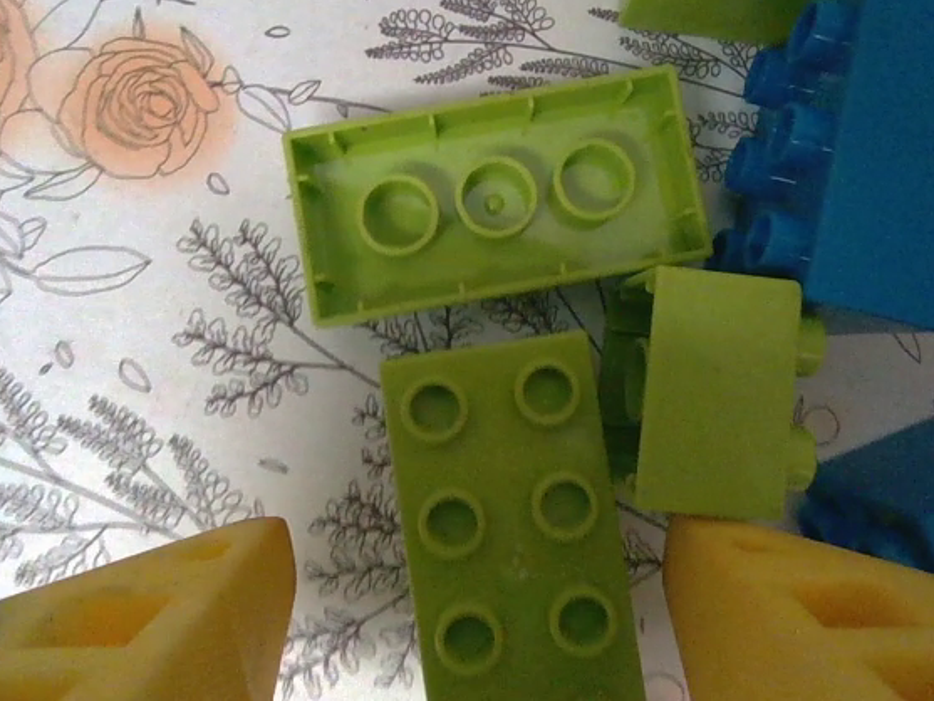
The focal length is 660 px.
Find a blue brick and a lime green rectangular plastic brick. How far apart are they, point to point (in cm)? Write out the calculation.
Blue brick: pixel (854, 176), depth ≈ 8.5 cm
Lime green rectangular plastic brick: pixel (518, 576), depth ≈ 9.2 cm
Gap in the image plane ≈ 7.0 cm
Depth gap = 9.2 - 8.5 = 0.7 cm
Distance = √(gap in the image plane² + depth gap²) = √(7.0² + 0.7²) = 7.0 cm
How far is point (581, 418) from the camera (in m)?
0.09
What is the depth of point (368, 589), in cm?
11.2
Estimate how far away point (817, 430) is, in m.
0.11
